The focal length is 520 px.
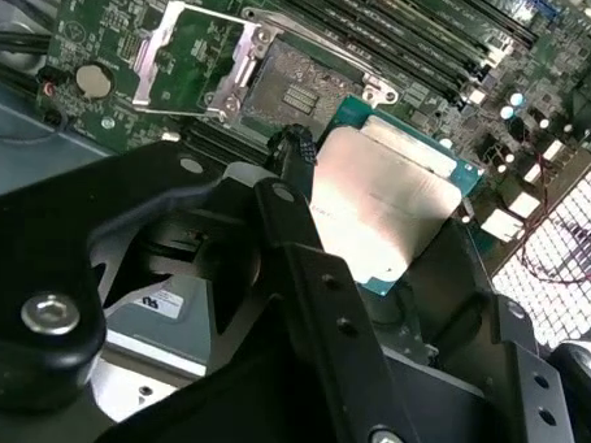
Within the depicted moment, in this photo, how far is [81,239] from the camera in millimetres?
80

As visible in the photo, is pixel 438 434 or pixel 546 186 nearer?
pixel 438 434

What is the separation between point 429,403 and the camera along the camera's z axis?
0.084 m

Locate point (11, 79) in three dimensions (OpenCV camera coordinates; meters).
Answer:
(-0.181, -0.090, 0.343)

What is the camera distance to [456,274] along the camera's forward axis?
0.452 ft

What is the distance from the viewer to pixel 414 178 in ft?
0.478

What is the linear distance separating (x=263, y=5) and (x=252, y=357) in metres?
0.257

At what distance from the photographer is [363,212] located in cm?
15.3

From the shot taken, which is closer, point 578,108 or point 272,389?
point 272,389

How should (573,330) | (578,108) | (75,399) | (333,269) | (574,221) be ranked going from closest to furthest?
(75,399) → (333,269) → (573,330) → (574,221) → (578,108)

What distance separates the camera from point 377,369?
0.246 ft

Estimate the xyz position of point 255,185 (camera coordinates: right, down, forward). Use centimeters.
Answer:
(-0.9, -0.8, 11.7)

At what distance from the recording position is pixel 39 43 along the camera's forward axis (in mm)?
327

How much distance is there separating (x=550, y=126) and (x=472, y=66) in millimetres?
67

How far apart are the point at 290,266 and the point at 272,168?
2.42 inches

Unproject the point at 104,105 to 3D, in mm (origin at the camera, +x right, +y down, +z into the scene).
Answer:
(-119, -72, 332)

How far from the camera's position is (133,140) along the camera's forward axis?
343mm

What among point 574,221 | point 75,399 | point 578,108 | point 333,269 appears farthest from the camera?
point 578,108

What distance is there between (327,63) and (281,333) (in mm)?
247

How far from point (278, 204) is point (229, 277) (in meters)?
0.019

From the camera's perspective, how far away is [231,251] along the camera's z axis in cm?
11.2

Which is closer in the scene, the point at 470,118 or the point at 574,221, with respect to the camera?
the point at 574,221

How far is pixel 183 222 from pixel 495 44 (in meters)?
0.254
